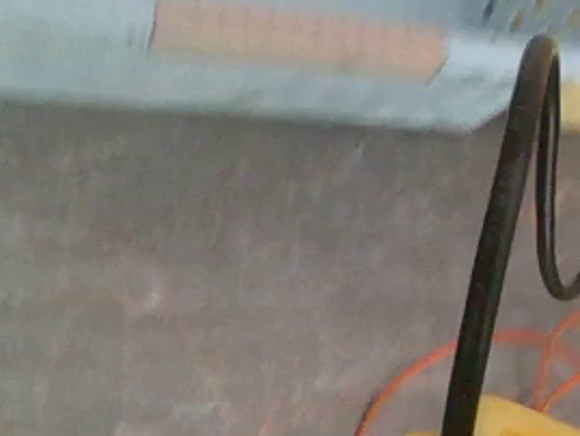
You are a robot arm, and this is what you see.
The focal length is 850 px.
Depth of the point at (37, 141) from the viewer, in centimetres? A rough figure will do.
28 cm

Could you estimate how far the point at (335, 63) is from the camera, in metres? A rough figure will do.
0.23 m

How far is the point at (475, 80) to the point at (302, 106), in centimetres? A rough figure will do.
6 cm

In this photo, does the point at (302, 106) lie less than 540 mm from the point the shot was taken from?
yes

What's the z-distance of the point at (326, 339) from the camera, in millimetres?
290 mm

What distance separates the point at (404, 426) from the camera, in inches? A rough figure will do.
11 in

